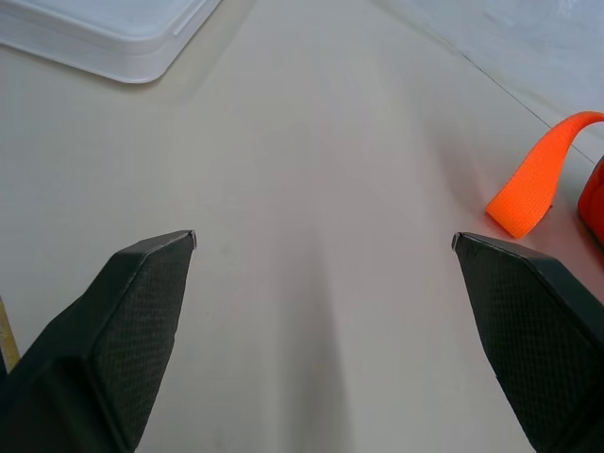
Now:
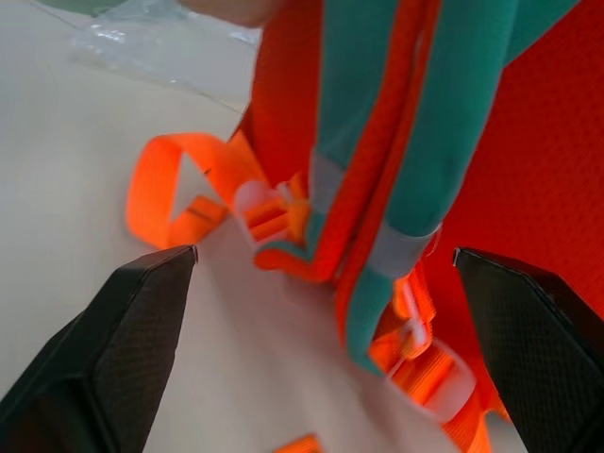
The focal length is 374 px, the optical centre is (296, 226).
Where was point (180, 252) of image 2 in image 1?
on the gripper
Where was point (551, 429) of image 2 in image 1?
on the gripper
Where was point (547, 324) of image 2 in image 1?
on the gripper
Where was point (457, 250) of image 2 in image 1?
on the gripper
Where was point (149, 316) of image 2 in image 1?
on the gripper
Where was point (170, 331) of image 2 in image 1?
on the gripper
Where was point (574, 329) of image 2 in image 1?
on the gripper
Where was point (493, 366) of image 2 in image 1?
on the gripper
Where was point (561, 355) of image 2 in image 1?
on the gripper
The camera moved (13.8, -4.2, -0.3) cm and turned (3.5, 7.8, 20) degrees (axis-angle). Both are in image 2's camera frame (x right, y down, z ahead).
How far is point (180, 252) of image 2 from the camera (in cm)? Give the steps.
Same point in image 1: it moves with the camera, so can't triangulate
Estimated depth ≈ 9.4 cm
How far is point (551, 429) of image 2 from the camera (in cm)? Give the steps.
Same point in image 1: it moves with the camera, so can't triangulate
Estimated depth ≈ 6.6 cm
